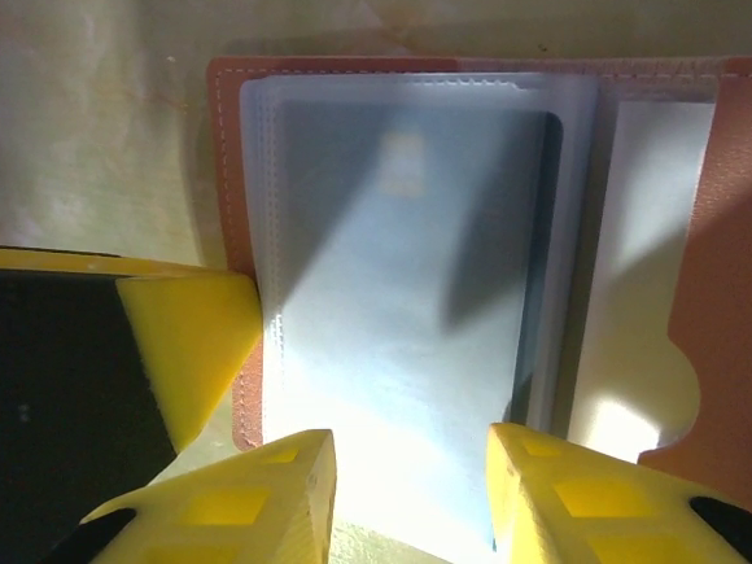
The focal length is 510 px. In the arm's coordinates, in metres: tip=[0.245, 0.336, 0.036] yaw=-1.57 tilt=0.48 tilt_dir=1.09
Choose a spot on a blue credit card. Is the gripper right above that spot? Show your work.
Blue credit card: pixel (411, 306)
Going straight down, the gripper lands at: (433, 421)
Error right in the image ≈ -0.004 m
Error up in the image ≈ 0.025 m
Image right, in the arm's axes = (cos(yaw), sin(yaw)) = (cos(-1.57), sin(-1.57)) = (0.001, -1.000)
Image up, in the arm's axes = (-sin(yaw), cos(yaw)) = (1.000, 0.001)
Move = error right · image right + error up · image up = -0.004 · (0.001, -1.000) + 0.025 · (1.000, 0.001) = (0.025, 0.004) m
Target = tip + move = (0.245, 0.336) + (0.025, 0.004) = (0.270, 0.340) m
Distance to move = √(0.025² + 0.004²) = 0.025 m
Lined up (within 0.02 m)? 0.025 ≥ 0.02, so no
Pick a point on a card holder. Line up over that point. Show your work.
Card holder: pixel (748, 267)
Going straight down, the gripper lands at: (433, 421)
Error right in the image ≈ 0.051 m
Error up in the image ≈ 0.036 m
Image right, in the arm's axes = (cos(yaw), sin(yaw)) = (cos(-1.57), sin(-1.57)) = (0.001, -1.000)
Image up, in the arm's axes = (-sin(yaw), cos(yaw)) = (1.000, 0.001)
Move = error right · image right + error up · image up = 0.051 · (0.001, -1.000) + 0.036 · (1.000, 0.001) = (0.036, -0.051) m
Target = tip + move = (0.245, 0.336) + (0.036, -0.051) = (0.281, 0.285) m
Distance to move = √(0.036² + (-0.051)²) = 0.062 m
Lined up already (within 0.02 m)? 0.062 ≥ 0.02, so no
